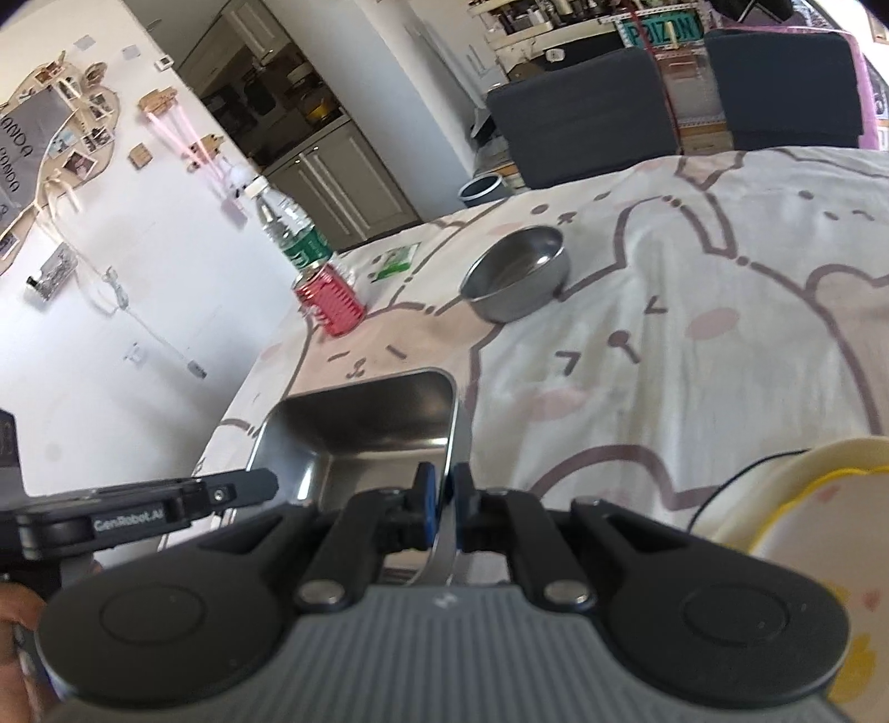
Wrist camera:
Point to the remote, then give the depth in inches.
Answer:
No remote in view, so I can't say.
Estimate the distance between the camera and the rectangular steel tray. Reply in plain English.
Answer:
8.8 inches from the camera.
Give a pixel on the red can, and its distance along the optical axis in inches.
Answer:
329,303, 20.3 inches
